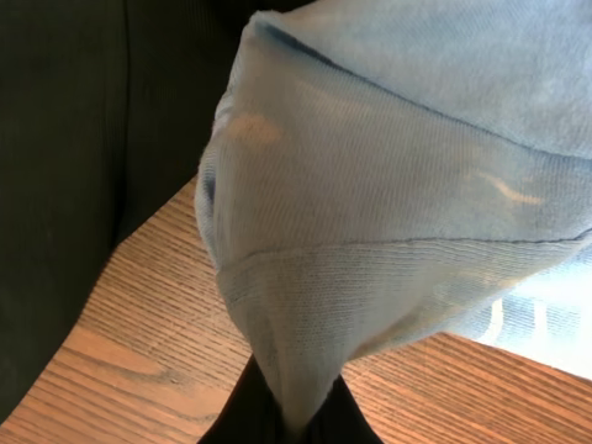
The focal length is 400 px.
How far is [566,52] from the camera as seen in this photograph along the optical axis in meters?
0.121

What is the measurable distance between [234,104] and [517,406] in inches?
6.28

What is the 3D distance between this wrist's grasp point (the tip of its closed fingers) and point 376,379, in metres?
0.084

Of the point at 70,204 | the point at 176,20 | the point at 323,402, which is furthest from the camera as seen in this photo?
the point at 70,204

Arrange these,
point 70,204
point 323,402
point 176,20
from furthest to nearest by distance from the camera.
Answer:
point 70,204 → point 176,20 → point 323,402

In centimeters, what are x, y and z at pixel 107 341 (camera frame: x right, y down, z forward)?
(-8.4, 5.3, 17.9)

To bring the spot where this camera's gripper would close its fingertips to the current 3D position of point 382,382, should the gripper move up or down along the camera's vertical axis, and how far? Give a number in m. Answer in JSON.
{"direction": "down", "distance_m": 0.033}

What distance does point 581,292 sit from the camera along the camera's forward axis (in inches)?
5.64

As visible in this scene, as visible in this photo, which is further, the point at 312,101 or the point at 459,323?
the point at 459,323

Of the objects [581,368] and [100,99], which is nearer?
[100,99]

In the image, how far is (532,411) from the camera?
160 mm

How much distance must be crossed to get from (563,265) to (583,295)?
0.016 meters

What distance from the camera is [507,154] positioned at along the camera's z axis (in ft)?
0.433

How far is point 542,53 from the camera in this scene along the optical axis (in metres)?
0.122

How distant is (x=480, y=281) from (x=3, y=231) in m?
0.181

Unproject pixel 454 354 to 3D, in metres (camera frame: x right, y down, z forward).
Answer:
(0.062, 0.052, 0.157)

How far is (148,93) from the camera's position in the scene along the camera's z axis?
0.418 ft

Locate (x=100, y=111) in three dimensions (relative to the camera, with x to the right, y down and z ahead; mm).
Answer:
(-64, -36, 131)

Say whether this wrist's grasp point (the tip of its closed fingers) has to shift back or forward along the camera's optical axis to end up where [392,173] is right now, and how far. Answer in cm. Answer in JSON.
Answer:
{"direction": "forward", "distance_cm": 3.7}

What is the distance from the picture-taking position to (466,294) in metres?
0.143

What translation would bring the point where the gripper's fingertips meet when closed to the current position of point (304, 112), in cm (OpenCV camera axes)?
(0.3, -6.9, 3.5)

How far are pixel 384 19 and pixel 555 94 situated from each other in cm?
5.9

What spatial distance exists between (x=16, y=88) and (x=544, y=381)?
0.220m

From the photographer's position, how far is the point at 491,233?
0.446 feet

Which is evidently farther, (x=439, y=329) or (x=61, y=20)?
(x=439, y=329)

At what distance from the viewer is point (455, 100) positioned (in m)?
0.128

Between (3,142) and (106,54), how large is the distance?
54 mm
